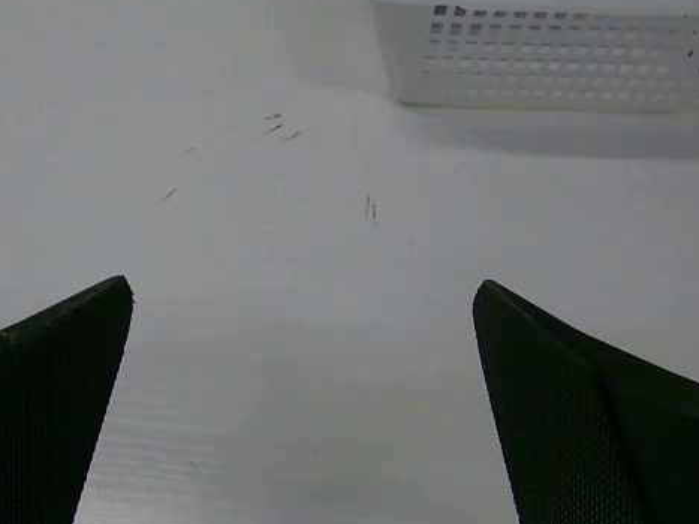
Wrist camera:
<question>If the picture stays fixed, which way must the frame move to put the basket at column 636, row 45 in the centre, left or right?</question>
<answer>right</answer>
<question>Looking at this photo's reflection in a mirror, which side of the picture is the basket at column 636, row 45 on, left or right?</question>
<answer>left</answer>
